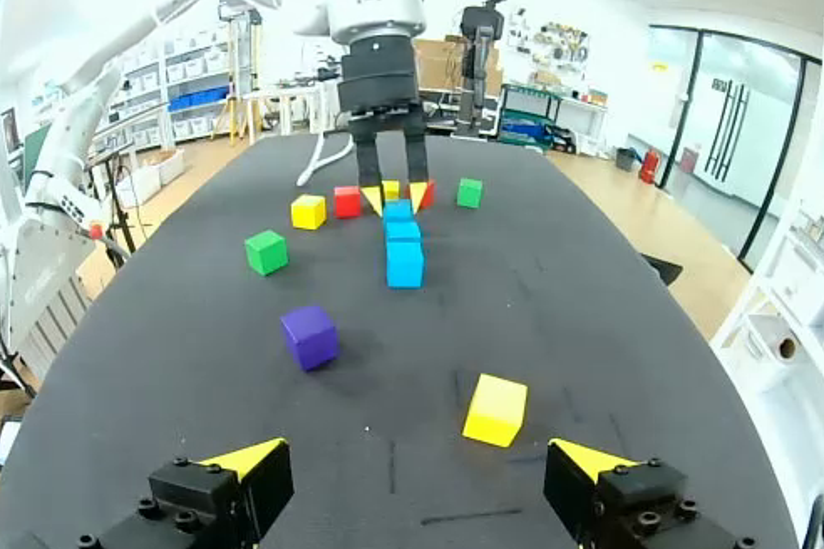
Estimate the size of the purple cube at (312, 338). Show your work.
True size ≈ 4.1 cm
Edges: (298, 309), (324, 362)
Size in pixels = √((324 − 298)² + (362 − 309)²) = 59 px
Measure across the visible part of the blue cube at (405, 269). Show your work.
True size ≈ 4.1 cm
Edges: (405, 241), (405, 287)
Size in pixels = 287 − 241 = 46 px
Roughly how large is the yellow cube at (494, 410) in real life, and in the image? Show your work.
True size ≈ 3.1 cm
Edges: (471, 404), (523, 418)
Size in pixels = √((523 − 471)² + (418 − 404)²) = 54 px
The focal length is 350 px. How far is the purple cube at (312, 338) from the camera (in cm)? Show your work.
Distance from the camera = focal length × true size / size in pixels = 350 × 4.1 / 59 = 24.3 cm
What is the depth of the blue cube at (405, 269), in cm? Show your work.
Distance from the camera = focal length × true size / size in pixels = 350 × 4.1 / 46 = 31.2 cm
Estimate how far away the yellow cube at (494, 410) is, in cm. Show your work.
Distance from the camera = focal length × true size / size in pixels = 350 × 3.1 / 54 = 20.1 cm
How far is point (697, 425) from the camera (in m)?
0.226
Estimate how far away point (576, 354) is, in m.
0.277
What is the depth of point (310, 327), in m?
0.227
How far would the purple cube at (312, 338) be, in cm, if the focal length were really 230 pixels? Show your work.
Distance from the camera = focal length × true size / size in pixels = 230 × 4.1 / 59 = 16.0 cm
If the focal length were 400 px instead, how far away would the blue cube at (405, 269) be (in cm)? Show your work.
Distance from the camera = focal length × true size / size in pixels = 400 × 4.1 / 46 = 35.7 cm
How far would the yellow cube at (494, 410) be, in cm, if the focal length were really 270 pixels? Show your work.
Distance from the camera = focal length × true size / size in pixels = 270 × 3.1 / 54 = 15.5 cm
